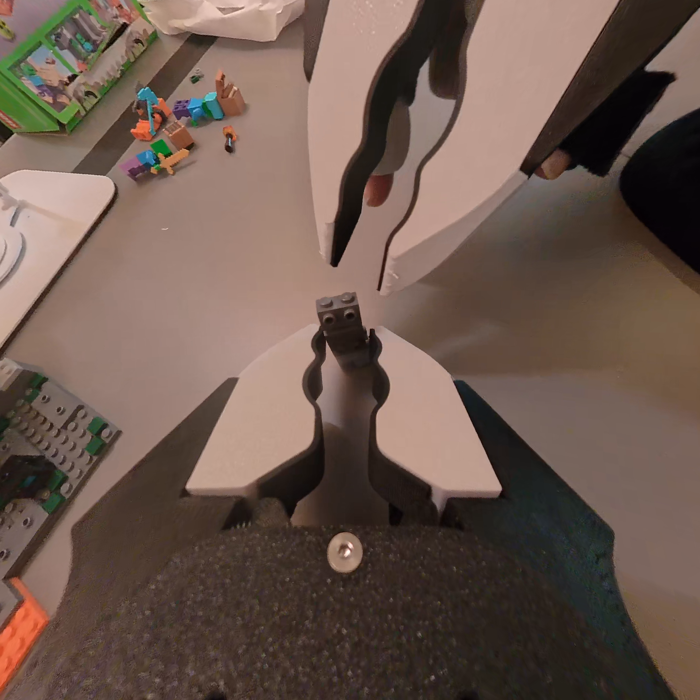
The surface at 462,474 appears at a camera distance of 6.6 centimetres.
The surface at 416,447 lies at a distance from the surface at 90,181 of about 36.7 centimetres.
The surface at 588,504 and the surface at 684,352 sit about 8.3 centimetres from each other.
The estimated depth of the surface at 684,352 from the camera is 13.4 centimetres.
The range from the camera to the surface at 638,673 is 4.1 centimetres.
distance from the surface at 638,673 to the surface at 462,474 is roughly 3.4 centimetres
The z-distance from the camera to the surface at 90,181 is 26.9 centimetres.
